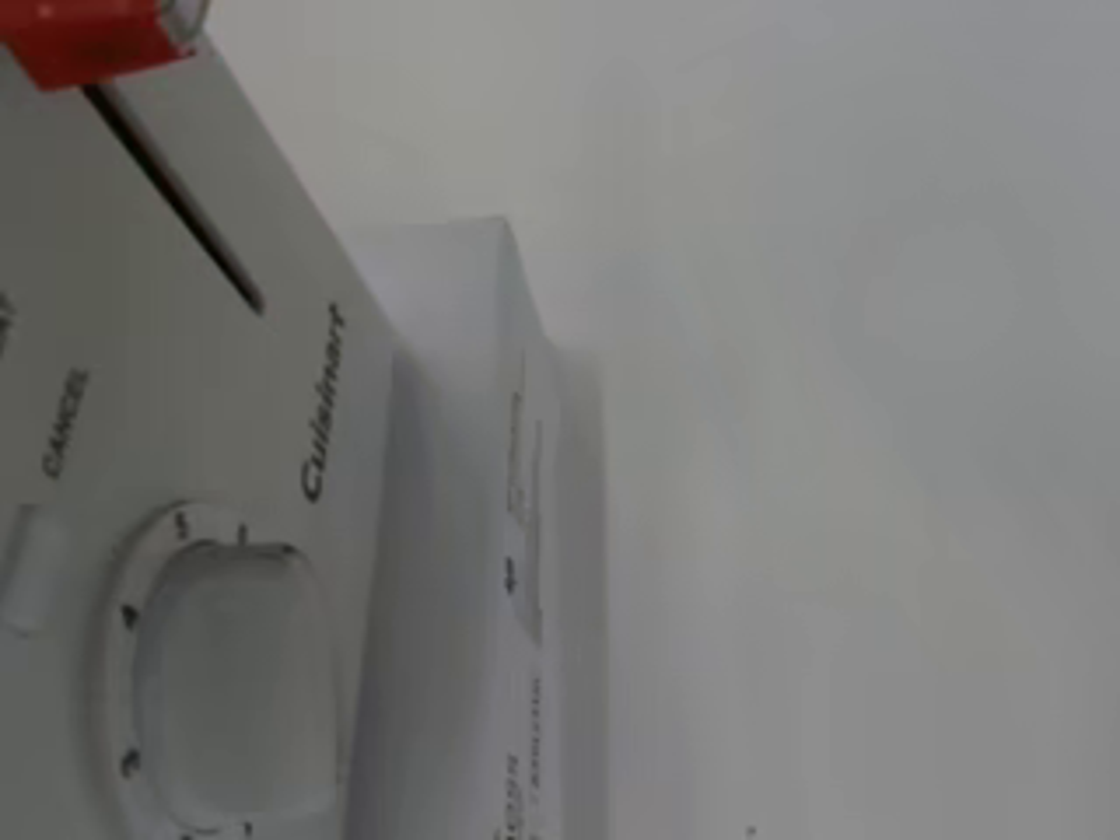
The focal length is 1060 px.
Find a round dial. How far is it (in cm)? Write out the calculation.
Location: (211, 684)
Endpoints: (103, 672), (334, 672)
Size in pixels = 334 - 103 = 231 px
True size ≈ 3.2 cm
Depth = focal length * true size / size in pixels = 1060 * 3.2 / 231 = 14.7 cm
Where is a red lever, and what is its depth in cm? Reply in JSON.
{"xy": [106, 36], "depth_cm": 11.4}
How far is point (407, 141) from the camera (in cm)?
38.9
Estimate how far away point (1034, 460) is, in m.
0.279
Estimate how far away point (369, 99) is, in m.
0.405
